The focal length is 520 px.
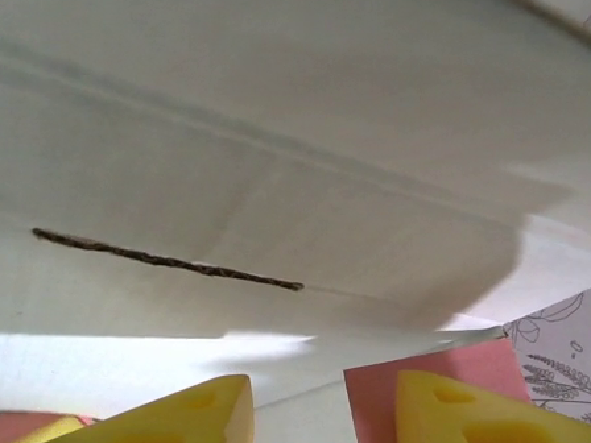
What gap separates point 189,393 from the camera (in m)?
0.084

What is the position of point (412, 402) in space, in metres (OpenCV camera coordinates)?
(0.018, 0.028, 0.080)

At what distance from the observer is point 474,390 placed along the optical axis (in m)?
0.080

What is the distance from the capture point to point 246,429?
0.091 m

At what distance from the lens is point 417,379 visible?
0.085 meters

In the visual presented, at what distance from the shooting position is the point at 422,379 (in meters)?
0.085

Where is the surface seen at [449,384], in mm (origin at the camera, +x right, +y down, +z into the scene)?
(25, 26, 83)

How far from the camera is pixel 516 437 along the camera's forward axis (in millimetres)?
71

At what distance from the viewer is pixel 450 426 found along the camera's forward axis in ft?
0.229

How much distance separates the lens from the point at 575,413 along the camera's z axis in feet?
0.628

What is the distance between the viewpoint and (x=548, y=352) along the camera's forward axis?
196 mm
